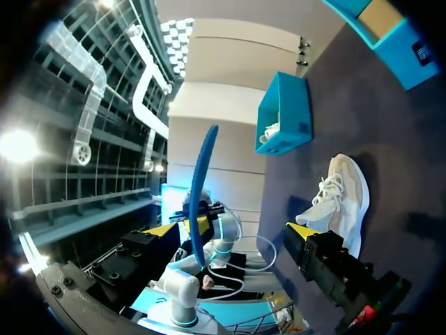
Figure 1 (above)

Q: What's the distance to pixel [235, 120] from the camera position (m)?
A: Roughly 1.78 meters.
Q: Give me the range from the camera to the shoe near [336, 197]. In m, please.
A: Maybe 0.24 meters.
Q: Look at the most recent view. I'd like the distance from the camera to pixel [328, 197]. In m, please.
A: Roughly 0.26 meters from the viewpoint.
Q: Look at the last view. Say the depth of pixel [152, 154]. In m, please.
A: About 6.29 meters from the camera.
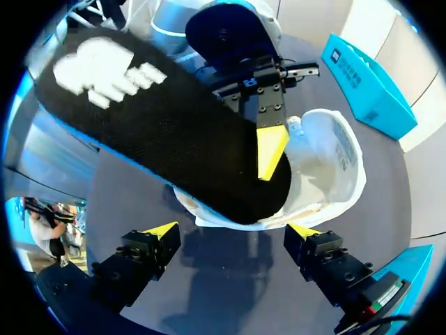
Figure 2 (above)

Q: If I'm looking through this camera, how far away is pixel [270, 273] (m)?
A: 0.18 meters.
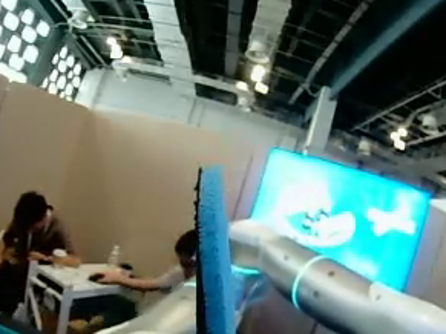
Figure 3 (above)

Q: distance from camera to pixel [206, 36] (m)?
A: It's roughly 6.09 meters from the lens.
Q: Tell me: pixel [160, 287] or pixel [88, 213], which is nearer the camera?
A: Pixel [160, 287] is nearer.
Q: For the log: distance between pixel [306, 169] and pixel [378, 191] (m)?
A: Approximately 0.45 meters.
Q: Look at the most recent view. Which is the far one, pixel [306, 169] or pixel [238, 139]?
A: Pixel [238, 139] is more distant.
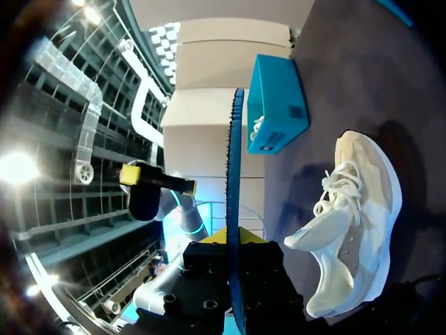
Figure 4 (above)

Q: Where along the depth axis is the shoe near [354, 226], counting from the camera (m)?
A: 0.10 meters.
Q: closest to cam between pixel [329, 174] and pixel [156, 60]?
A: Pixel [329, 174], by the look of it.
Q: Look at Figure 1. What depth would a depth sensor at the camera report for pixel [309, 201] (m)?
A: It's about 0.48 meters away.
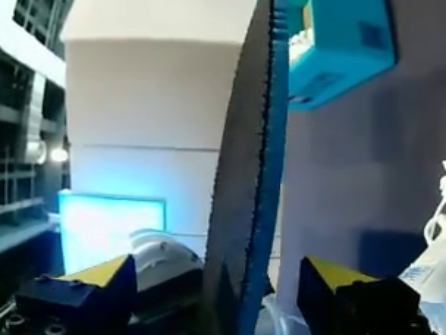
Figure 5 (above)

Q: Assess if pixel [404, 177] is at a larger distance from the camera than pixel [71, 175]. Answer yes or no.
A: No.
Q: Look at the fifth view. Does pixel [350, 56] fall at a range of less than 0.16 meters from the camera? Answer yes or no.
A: No.
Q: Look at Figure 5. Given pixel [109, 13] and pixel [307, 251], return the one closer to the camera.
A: Pixel [307, 251] is nearer.
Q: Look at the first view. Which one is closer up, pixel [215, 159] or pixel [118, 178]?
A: The closer one is pixel [215, 159].
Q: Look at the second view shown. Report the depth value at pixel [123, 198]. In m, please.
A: 0.21 meters from the camera.
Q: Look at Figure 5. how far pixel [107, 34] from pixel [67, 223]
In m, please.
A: They're about 1.12 meters apart.
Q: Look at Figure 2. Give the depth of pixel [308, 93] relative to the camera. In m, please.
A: It's 0.30 meters away.
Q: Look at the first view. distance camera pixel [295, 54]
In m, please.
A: Around 1.63 meters.
